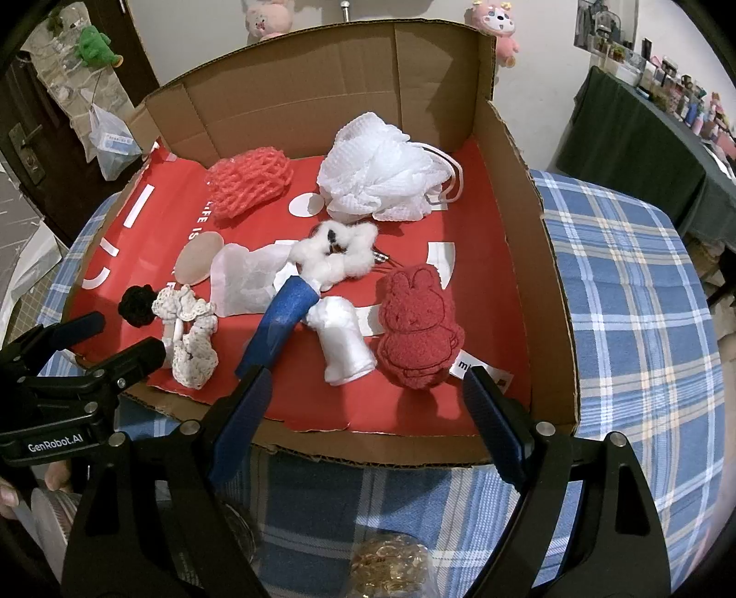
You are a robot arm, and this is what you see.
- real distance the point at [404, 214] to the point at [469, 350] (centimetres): 9.7
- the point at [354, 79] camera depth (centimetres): 19.8
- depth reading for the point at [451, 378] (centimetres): 15.3
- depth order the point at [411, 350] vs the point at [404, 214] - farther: point at [404, 214]
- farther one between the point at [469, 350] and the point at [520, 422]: point at [469, 350]
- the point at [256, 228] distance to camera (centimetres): 23.1
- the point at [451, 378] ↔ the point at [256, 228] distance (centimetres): 19.5
